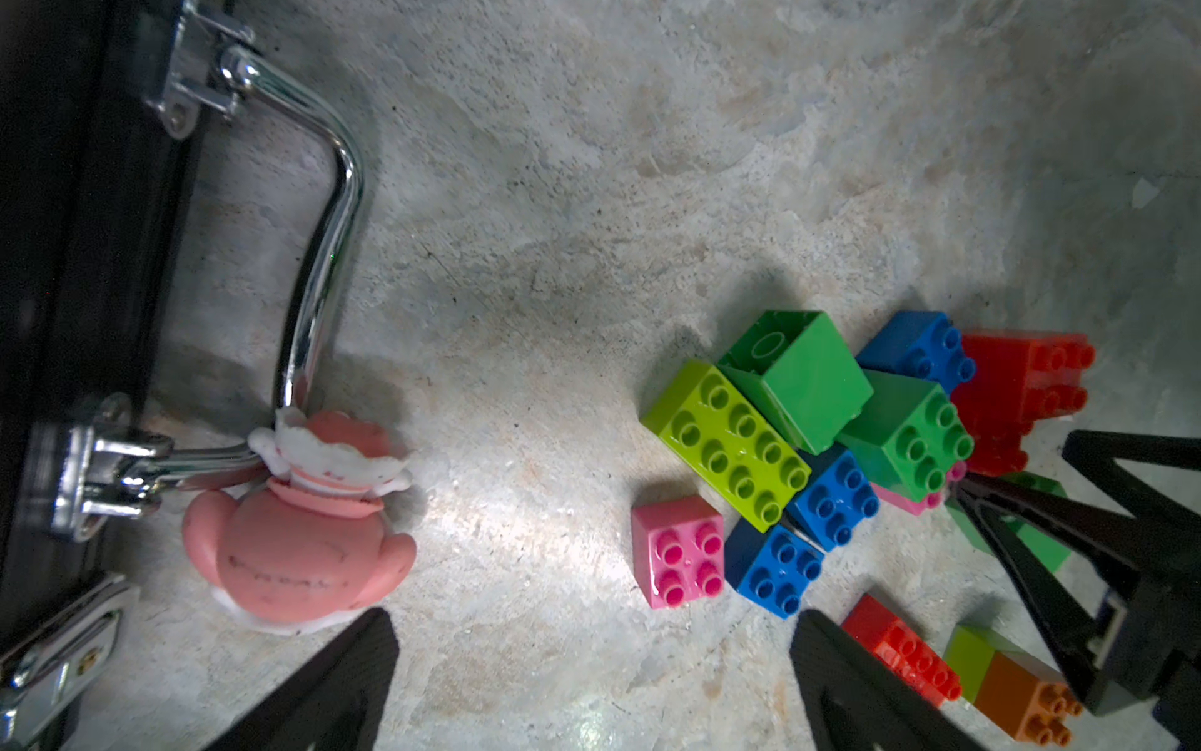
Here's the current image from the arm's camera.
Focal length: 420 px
Prompt: Width of the lime oblong brick near (702,418) please. [cm] Just the number.
Response: 3.0

Prompt: Report the depth value at the pink figurine near (298,554). [cm] Just the number.
Response: 11.0

Prompt: what's the real distance the pink toy near (677,530) to the lime oblong brick near (702,418)
[cm] Just the number.
Response: 4.1

Prompt: Longest visible extent of the lime oblong brick near (702,418) (cm)? Just the number.
Response: 6.5

